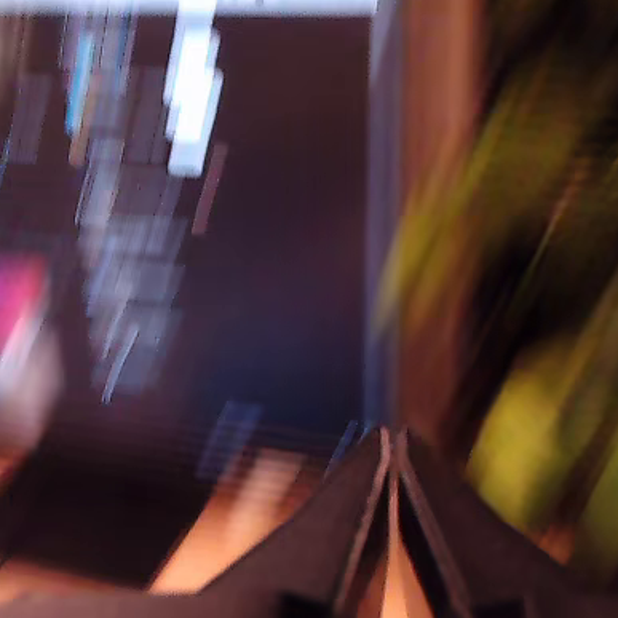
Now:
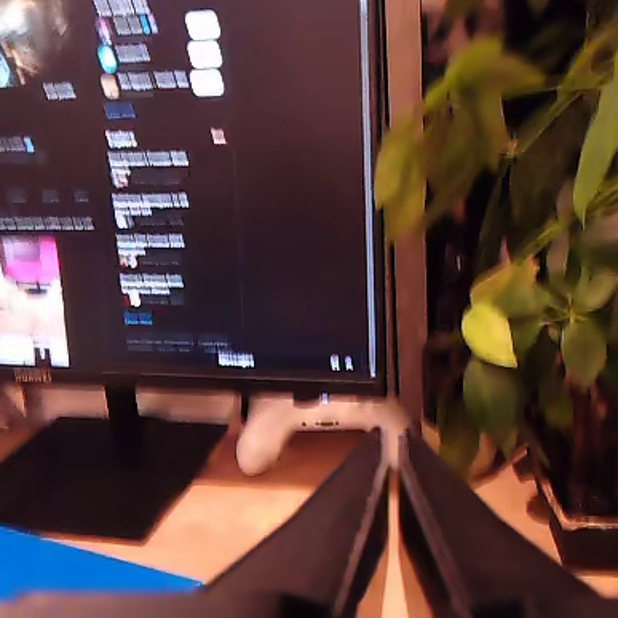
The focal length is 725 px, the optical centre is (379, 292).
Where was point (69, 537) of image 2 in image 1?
hidden
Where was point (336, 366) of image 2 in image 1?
hidden
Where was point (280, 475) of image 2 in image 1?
hidden
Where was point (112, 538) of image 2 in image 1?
hidden
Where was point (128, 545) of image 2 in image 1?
out of view
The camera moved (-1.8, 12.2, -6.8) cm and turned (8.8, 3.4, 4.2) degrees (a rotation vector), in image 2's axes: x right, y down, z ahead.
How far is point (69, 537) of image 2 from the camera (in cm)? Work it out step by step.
Match in image 1: hidden, so can't triangulate
Estimated depth ≈ 56.2 cm
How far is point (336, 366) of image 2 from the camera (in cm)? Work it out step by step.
Match in image 1: hidden, so can't triangulate
Estimated depth ≈ 51.7 cm
